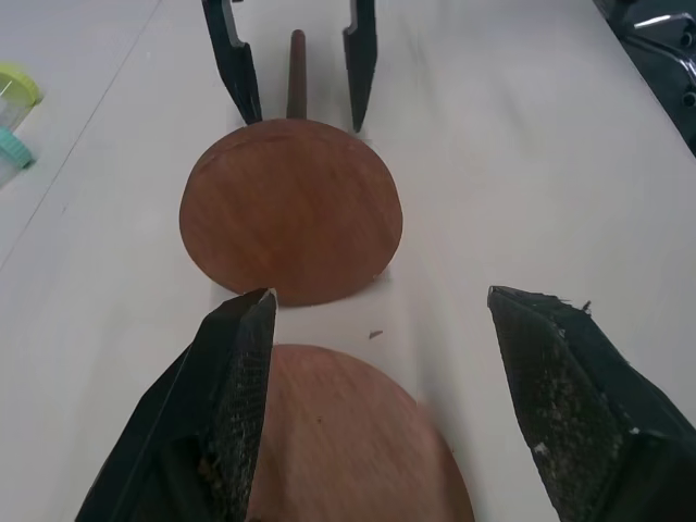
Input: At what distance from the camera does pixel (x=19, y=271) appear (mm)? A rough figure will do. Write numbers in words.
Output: Two hundred fifty millimetres.
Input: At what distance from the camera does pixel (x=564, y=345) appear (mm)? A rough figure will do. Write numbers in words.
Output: Seventy millimetres.
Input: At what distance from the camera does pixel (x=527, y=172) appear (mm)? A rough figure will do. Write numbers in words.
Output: Two hundred eighteen millimetres.
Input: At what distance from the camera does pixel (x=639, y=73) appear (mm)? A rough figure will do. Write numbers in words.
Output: Two hundred fifty-three millimetres.
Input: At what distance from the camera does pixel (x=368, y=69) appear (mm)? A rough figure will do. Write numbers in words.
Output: Two hundred six millimetres.
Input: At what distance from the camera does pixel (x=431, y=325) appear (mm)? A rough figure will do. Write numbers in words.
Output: One hundred eighty-one millimetres.
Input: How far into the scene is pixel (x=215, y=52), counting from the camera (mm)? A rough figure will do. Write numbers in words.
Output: Two hundred two millimetres.
